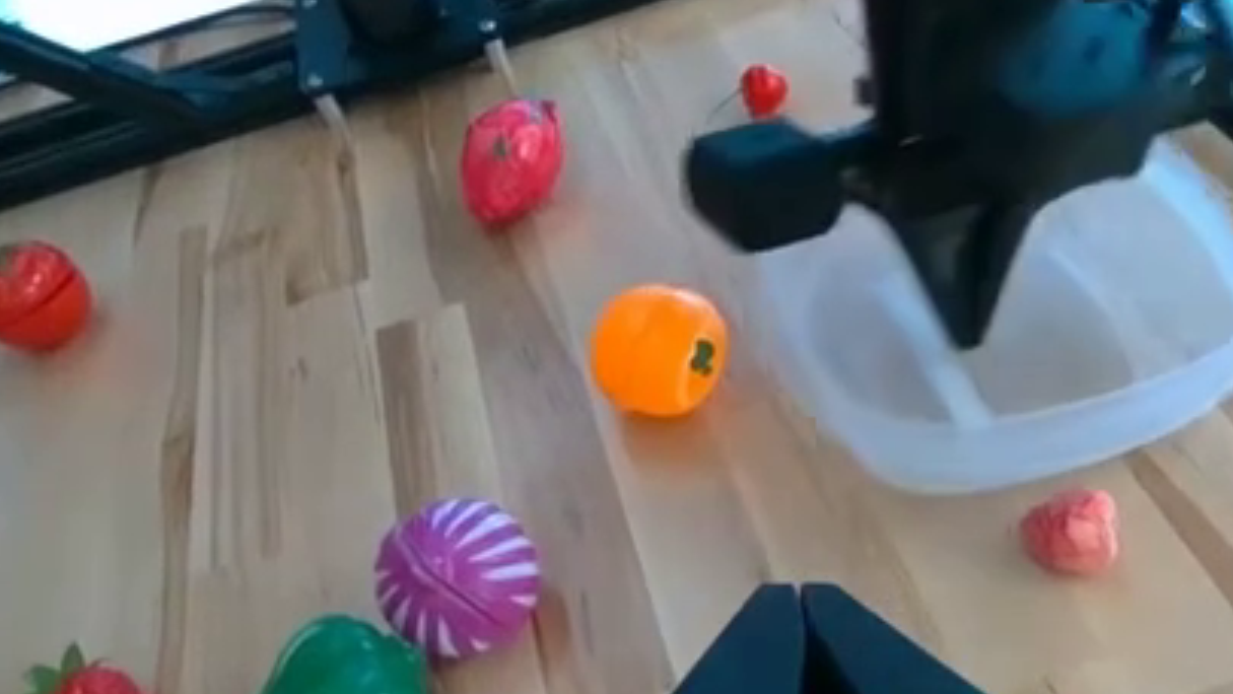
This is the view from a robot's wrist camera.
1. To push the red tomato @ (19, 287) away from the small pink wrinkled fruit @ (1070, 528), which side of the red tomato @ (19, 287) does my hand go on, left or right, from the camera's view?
Right
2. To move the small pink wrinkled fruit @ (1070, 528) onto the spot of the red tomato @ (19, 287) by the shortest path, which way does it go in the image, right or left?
Left
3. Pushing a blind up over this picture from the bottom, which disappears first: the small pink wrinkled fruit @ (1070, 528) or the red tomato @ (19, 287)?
The small pink wrinkled fruit
